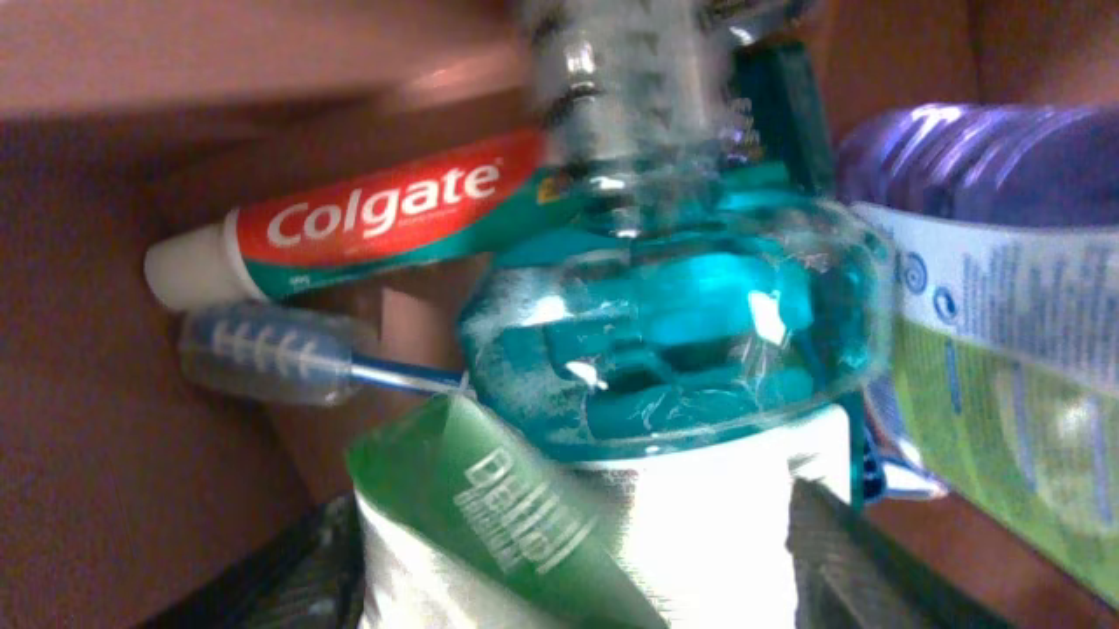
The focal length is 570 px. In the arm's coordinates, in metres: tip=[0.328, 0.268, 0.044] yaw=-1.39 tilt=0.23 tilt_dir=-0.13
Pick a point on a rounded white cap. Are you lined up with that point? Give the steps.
Rounded white cap: at (187, 264)
Where the gripper would land: (553, 520)
Gap right in the picture ≈ -0.072 m
Gap up in the picture ≈ 0.039 m
Picture right, in the arm's axes = (cos(yaw), sin(yaw)) = (cos(-1.39), sin(-1.39)) = (0.180, -0.984)
Picture up, in the arm's axes = (-sin(yaw), cos(yaw)) = (0.984, 0.180)
Move = gap right × picture right + gap up × picture up = -0.072 × (0.180, -0.984) + 0.039 × (0.984, 0.180) = (0.025, 0.078) m
Target = tip + move = (0.328, 0.268) + (0.025, 0.078) = (0.353, 0.346) m
Length of the move = √(0.025² + 0.078²) = 0.082 m
Lined up (within 0.02 m)? 0.082 ≥ 0.02, so no
